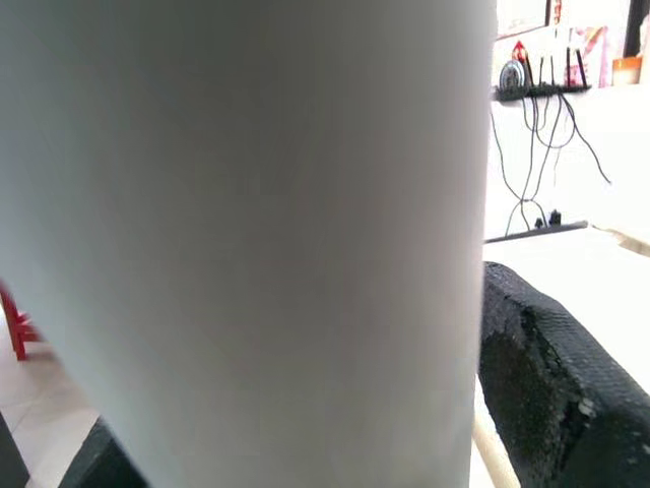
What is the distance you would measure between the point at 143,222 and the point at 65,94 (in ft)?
0.05

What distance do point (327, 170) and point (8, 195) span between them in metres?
0.04

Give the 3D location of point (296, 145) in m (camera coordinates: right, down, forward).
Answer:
(-0.003, -0.011, 0.047)

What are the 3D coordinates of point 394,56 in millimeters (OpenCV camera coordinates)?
(8, -21, 46)

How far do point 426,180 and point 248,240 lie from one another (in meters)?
0.02

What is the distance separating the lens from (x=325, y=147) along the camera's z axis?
47mm

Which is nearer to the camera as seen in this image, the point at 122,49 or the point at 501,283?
the point at 122,49

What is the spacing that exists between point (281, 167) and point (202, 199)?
1.0cm

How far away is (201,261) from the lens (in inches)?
2.03

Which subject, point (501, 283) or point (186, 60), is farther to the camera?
point (501, 283)

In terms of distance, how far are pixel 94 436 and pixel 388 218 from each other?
6.0cm

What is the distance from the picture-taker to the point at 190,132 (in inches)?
1.80

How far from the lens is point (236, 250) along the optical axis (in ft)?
0.17

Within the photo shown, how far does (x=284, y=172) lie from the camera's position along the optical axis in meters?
0.05

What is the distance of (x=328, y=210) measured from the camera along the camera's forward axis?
0.162ft

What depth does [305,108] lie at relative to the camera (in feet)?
0.15

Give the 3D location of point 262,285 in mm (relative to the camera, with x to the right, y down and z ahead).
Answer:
(-8, 6, 52)

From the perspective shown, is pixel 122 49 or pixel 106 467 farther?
pixel 106 467

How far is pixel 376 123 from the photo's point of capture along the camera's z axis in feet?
0.16

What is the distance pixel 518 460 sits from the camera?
0.225ft

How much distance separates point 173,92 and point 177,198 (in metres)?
0.01
